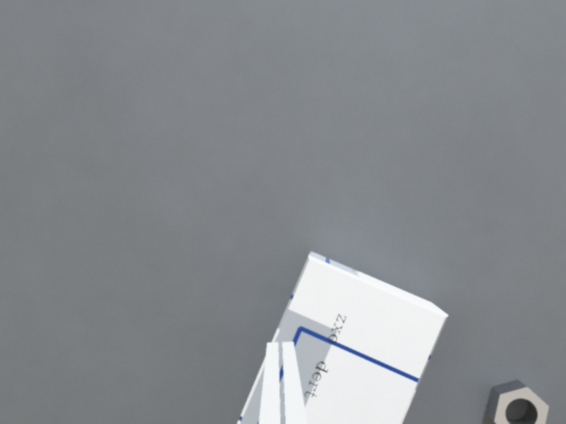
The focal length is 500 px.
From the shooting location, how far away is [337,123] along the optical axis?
0.601ft

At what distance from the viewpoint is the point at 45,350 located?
19.1 centimetres

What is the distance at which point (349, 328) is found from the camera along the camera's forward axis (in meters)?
0.155

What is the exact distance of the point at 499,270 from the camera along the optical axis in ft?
0.580

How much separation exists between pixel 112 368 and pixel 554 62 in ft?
0.641

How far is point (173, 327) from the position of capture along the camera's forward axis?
0.187 m

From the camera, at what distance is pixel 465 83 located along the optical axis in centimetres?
17.9

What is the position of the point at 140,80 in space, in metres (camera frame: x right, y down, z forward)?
(-0.054, -0.050, 0.190)

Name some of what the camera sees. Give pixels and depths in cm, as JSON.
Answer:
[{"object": "nut", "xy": [510, 393], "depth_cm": 16.7}, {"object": "box", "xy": [352, 346], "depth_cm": 15.5}]

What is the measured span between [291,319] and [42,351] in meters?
0.102

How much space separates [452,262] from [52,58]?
16.9cm

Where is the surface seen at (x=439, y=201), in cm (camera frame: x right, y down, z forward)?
(5.6, -0.4, 17.9)

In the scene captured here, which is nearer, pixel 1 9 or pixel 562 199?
pixel 562 199

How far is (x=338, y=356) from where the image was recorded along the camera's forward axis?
0.155m

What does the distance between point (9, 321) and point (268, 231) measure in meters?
0.106

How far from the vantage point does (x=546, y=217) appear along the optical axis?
176 mm
